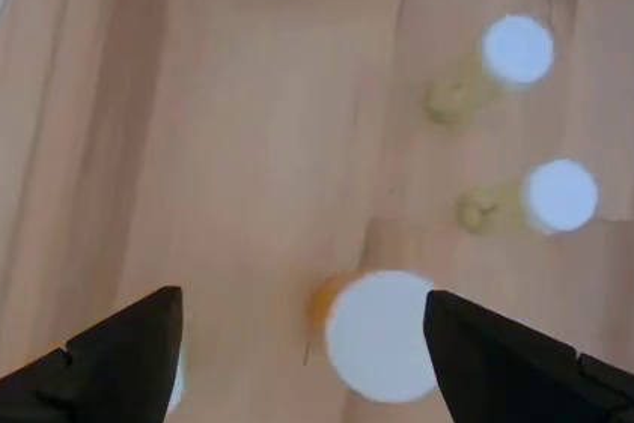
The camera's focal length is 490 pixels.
Someone sees this photo reflected in a mirror. Which half, right or left, should they look at to find the wide white cap at pixel x=560, y=191?

Left

If I flick the bottle at pixel x=500, y=68 sideways toward whichever left-or-right border of the image is closest, does it go left or right?

Right

If this image loads line by line from the bottom up, which of the wide white cap at pixel x=560, y=191 or the bottle at pixel x=500, y=68 appears on screen first?

The wide white cap

For someone standing in front of the camera and facing it, is the wide white cap at pixel x=560, y=191 to their right or left?

Left

If you read the image row by row starting at the bottom edge, which of the bottle at pixel x=500, y=68 or the wide white cap at pixel x=560, y=191 comes up first?

The wide white cap

